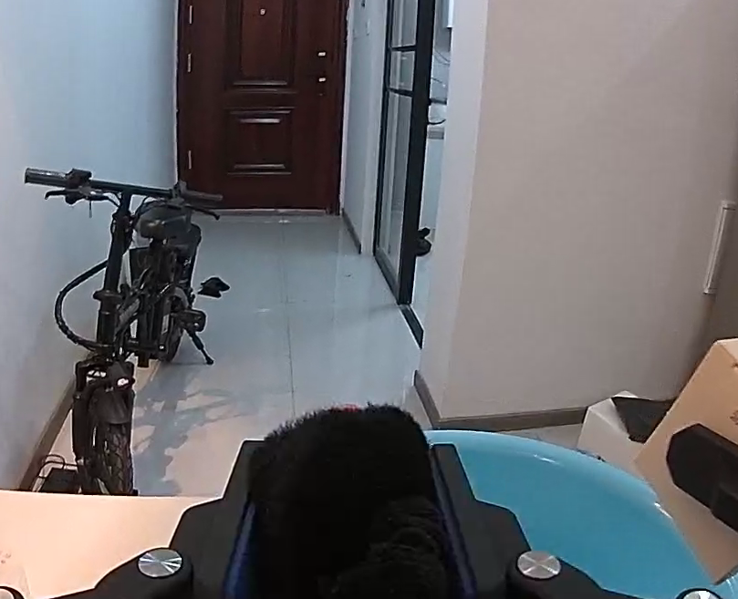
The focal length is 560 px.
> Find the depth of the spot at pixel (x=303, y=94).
366.2 cm or so.
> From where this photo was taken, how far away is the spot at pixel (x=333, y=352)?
The camera is 222.9 cm from the spot at pixel (x=333, y=352).
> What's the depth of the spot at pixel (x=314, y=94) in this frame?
About 368.0 cm from the camera.
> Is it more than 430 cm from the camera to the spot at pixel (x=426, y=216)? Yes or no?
No.
